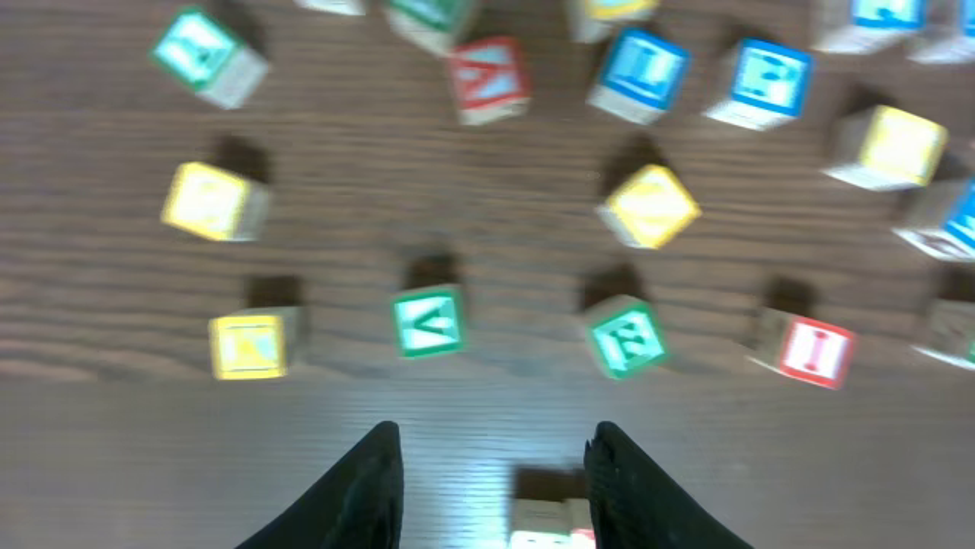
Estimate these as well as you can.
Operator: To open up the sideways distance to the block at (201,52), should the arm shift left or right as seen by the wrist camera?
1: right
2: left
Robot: 1
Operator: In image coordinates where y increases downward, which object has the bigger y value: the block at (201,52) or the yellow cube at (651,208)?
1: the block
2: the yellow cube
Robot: 2
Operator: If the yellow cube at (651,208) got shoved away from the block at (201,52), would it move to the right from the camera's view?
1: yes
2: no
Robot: 1
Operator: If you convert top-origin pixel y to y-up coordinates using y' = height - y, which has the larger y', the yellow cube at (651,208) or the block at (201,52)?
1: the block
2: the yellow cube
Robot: 1
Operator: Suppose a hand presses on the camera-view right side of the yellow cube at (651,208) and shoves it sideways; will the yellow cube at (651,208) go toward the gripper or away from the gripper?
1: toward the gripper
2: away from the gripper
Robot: 1
